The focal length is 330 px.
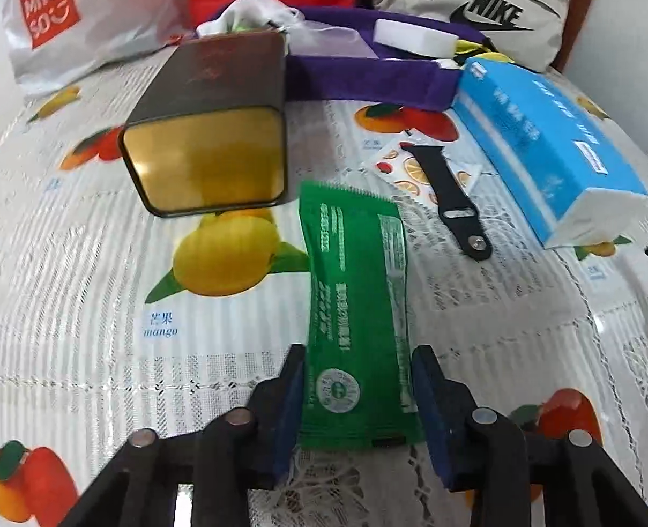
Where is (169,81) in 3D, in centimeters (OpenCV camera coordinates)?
(-8.4, -9.5, 14.0)

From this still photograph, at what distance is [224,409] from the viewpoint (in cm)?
11.5

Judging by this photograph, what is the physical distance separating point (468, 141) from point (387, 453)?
0.226 meters

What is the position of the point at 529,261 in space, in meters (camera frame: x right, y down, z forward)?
(0.117, -0.002, 0.163)

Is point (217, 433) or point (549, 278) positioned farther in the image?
point (549, 278)

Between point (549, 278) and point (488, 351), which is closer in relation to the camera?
point (488, 351)

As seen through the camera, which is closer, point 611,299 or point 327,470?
point 327,470

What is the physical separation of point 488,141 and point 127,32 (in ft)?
1.362

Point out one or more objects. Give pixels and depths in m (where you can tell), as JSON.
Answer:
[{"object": "Nike pouch", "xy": [473, 11], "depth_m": 0.323}, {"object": "purple cloth", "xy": [365, 78], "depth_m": 0.229}, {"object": "white block", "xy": [414, 35], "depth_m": 0.266}, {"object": "blue tissue pack", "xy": [548, 150], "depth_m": 0.149}, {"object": "Miniso bag", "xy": [65, 11]}, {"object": "green wipes packet", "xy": [357, 306], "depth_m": 0.133}]

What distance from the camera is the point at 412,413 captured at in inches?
4.54

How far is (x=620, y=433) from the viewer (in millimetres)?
102

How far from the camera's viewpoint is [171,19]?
31.5cm

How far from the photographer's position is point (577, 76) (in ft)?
1.587

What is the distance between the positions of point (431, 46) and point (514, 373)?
0.302 metres

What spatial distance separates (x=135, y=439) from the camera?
0.215 feet

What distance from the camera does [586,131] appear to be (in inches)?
6.03

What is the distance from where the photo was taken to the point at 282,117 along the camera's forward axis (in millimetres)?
132

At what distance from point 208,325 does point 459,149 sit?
8.08 inches
